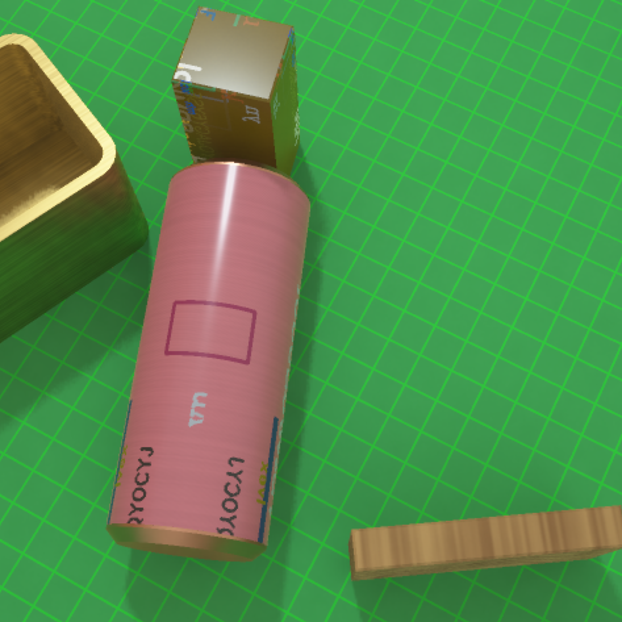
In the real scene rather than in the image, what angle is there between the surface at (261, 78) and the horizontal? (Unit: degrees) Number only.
0

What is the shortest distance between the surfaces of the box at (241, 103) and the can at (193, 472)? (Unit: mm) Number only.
6

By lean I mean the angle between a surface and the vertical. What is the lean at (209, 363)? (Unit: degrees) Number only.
85

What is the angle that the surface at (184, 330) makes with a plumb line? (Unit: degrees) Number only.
74

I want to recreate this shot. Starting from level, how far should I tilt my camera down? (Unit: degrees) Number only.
70

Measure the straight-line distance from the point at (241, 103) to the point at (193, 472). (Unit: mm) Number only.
121

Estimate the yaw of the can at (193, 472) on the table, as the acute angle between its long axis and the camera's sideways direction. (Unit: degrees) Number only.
83

